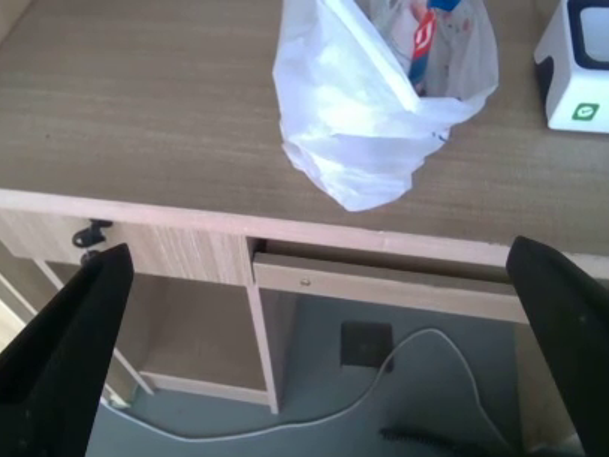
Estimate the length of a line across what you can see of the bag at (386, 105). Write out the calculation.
Physical size ~ 15.8 cm
Edge pixels: (280, 105), (482, 105)
Size in pixels = 482 - 280 = 202 px
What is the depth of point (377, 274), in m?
0.491
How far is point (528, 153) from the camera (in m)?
0.434
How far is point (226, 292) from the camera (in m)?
1.052
